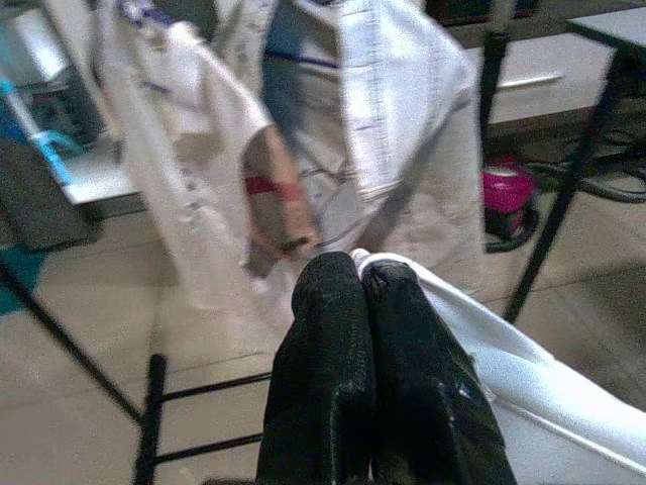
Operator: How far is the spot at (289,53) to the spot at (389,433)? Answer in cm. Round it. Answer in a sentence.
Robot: The real-world distance between the spot at (289,53) and the spot at (389,433) is approximately 48 cm.
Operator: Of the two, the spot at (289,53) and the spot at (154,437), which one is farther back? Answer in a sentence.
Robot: Of the spot at (289,53) and the spot at (154,437), the one with the larger depth is the spot at (154,437).
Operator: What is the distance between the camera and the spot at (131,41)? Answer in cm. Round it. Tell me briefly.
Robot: The depth at the spot at (131,41) is 41 cm.
